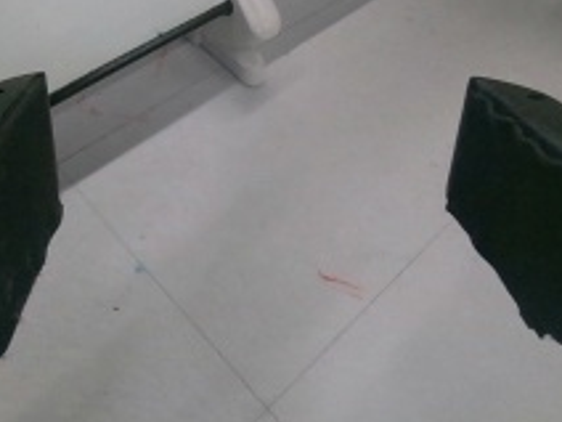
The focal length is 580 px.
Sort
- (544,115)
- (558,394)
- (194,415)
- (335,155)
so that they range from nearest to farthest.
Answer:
1. (544,115)
2. (194,415)
3. (558,394)
4. (335,155)

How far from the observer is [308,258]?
170 mm

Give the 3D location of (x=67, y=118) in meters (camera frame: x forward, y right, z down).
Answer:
(0.175, -0.068, -0.029)

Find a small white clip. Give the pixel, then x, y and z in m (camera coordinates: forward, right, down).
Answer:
(253, 6), at (0.172, -0.009, -0.063)

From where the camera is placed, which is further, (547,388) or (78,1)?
(547,388)

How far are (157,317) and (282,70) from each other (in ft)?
0.333

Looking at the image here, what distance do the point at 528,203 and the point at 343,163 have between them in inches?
4.07

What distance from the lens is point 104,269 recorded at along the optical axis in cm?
15.3

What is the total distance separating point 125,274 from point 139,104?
60mm

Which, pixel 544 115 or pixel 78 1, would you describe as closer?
pixel 544 115

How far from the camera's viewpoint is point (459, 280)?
0.586ft

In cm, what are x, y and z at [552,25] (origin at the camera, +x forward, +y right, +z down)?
(25.5, 11.6, -8.0)

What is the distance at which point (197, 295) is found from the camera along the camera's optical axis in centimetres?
15.6

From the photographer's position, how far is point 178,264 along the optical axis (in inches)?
6.27

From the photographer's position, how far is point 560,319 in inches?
3.40

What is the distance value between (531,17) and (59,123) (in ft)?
0.664

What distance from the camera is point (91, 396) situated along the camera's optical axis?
0.449 feet

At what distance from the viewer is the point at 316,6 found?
0.745 ft
